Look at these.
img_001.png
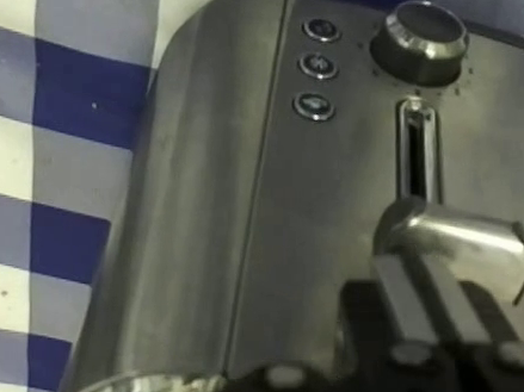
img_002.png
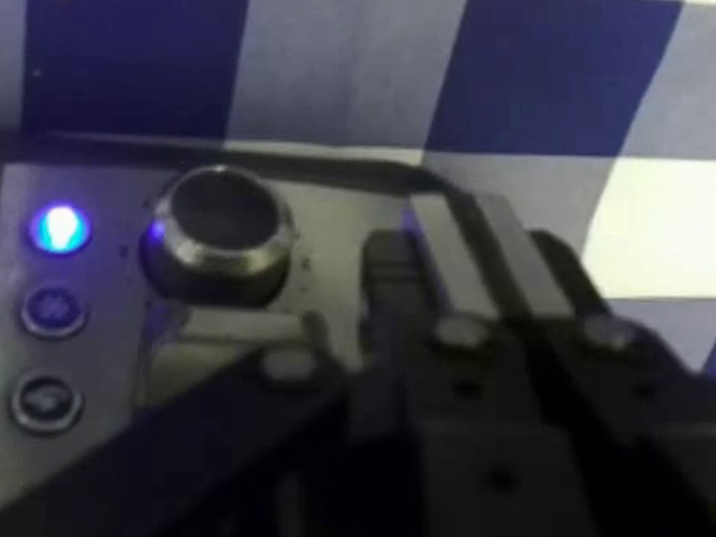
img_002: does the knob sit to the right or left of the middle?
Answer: Left.
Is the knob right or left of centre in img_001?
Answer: Right.
